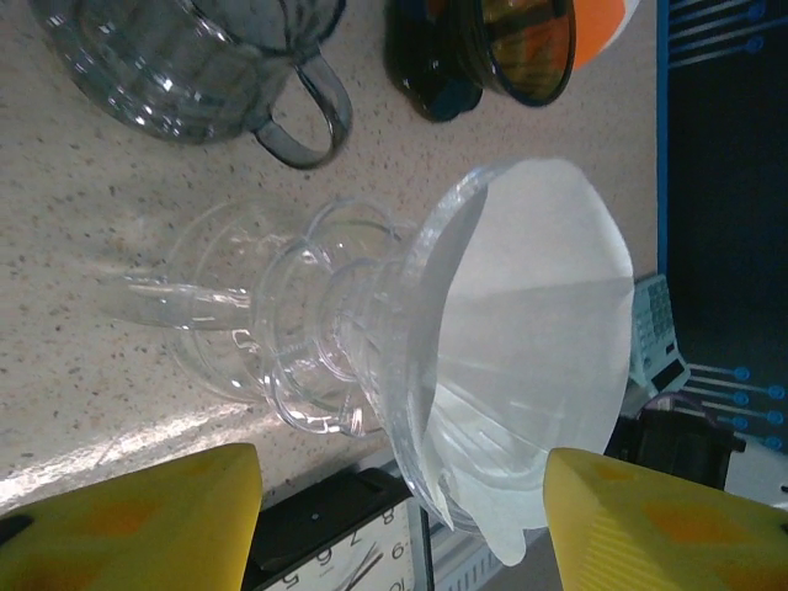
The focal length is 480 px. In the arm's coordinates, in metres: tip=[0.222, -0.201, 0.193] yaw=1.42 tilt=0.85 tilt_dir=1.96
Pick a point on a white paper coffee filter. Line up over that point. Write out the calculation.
White paper coffee filter: at (534, 329)
Where the gripper would land: (133, 347)
Error right in the picture ≈ 0.087 m
Error up in the picture ≈ 0.016 m
Picture right, in the arm's axes = (cos(yaw), sin(yaw)) = (cos(1.42), sin(1.42)) = (0.150, 0.989)
Picture up, in the arm's axes = (-sin(yaw), cos(yaw)) = (-0.989, 0.150)
Move = error right · picture right + error up · picture up = 0.087 · (0.150, 0.989) + 0.016 · (-0.989, 0.150) = (-0.003, 0.088) m
Goal = tip + move = (0.222, -0.201) + (-0.003, 0.088) = (0.219, -0.113) m
Distance to move = √((-0.003)² + 0.088²) = 0.088 m
Lined up before the move (within 0.02 m)? 0.088 ≥ 0.02, so no
